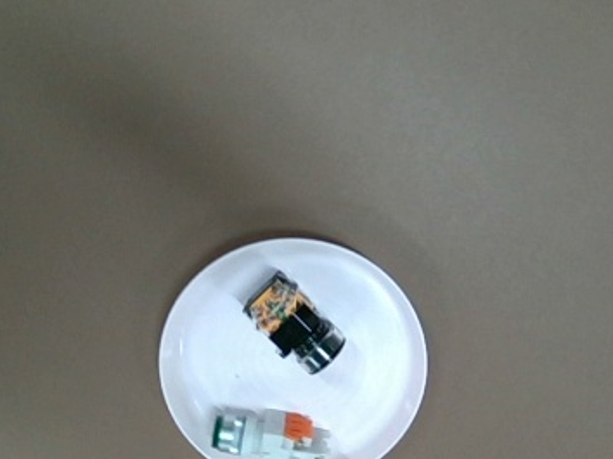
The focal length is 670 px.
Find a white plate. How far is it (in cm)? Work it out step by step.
Pixel: (217, 364)
Endpoints: (160, 363), (426, 363)
Size in pixels = 426 - 160 = 266 px
Actual size ~ 18.6 cm
Distance = focal length * actual size / size in pixels = 670 * 18.6 / 266 = 46.8 cm
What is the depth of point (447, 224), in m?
0.455
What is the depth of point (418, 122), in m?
0.437
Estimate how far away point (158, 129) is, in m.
0.436
